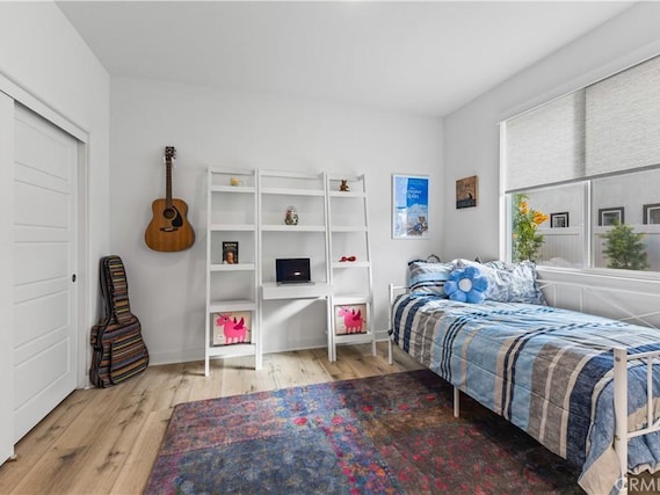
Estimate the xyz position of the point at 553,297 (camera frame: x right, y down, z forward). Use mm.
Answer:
(1835, 409, 2584)

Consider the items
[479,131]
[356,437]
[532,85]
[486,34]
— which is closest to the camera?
[356,437]

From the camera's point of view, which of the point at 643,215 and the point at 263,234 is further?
the point at 263,234

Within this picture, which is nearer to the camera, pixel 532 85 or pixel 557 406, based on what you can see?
pixel 557 406

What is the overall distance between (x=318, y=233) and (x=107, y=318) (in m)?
1.95

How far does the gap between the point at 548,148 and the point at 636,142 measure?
2.10 ft

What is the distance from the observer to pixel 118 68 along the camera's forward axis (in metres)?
2.71

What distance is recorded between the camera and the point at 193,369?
111 inches

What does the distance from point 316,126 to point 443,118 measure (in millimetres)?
1590

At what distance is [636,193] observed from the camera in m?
2.10

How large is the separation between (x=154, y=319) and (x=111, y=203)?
1087 mm

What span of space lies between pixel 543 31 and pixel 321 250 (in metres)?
2.50

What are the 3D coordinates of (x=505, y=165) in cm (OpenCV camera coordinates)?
(168, -79, 303)

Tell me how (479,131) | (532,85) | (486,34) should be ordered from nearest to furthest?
(486,34) < (532,85) < (479,131)

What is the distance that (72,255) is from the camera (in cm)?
233

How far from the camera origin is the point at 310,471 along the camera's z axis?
1.52 m

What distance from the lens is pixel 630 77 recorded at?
2.06 meters

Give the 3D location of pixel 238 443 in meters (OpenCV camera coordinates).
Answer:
(-0.50, 1.07, 1.74)

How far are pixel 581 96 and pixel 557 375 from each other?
7.10ft

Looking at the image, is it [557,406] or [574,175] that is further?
[574,175]

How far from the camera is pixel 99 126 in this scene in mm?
2599

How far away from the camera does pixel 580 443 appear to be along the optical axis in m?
1.22

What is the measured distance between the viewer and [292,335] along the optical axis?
326 cm
